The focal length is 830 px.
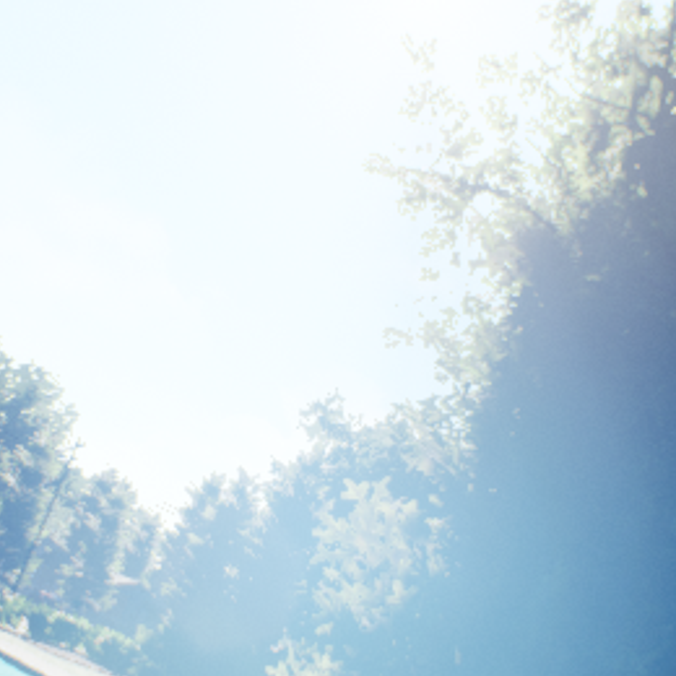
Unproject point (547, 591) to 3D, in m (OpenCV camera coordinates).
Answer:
(4.20, 5.23, 16.62)

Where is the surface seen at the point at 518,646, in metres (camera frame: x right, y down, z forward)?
(3.52, 6.12, 15.91)

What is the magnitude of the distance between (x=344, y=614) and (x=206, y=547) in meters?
24.6

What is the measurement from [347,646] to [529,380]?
7.43 meters

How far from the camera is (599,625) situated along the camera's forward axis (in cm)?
1916

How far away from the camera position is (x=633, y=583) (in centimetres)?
1806

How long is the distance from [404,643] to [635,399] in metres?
7.07

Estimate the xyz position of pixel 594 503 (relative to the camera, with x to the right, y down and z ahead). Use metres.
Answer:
(5.94, 4.00, 19.56)

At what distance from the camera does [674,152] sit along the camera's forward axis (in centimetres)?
2170

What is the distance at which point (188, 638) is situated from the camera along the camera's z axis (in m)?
39.6

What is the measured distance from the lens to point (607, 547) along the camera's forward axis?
698 inches

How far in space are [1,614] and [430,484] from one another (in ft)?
112

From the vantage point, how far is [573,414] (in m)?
18.6

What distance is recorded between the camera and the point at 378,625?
59.6 ft

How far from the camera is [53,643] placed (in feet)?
152

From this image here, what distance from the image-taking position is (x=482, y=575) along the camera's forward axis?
1912 cm
